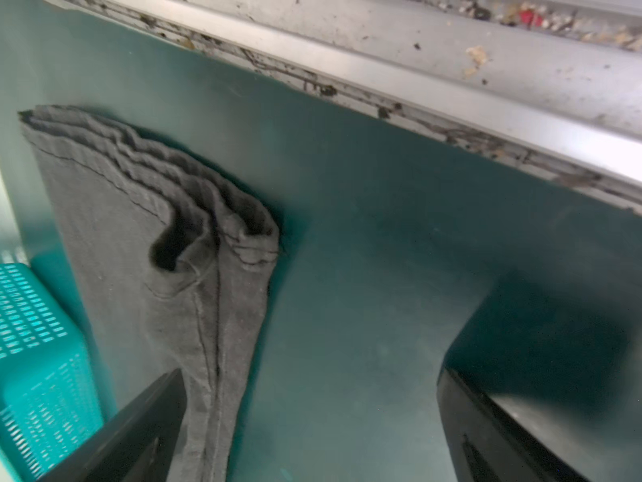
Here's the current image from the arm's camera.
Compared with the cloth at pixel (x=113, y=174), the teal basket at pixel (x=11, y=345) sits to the left in the photo.
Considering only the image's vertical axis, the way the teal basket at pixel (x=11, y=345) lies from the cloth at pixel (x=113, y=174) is down.
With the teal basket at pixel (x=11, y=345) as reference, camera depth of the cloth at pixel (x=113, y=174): closer.
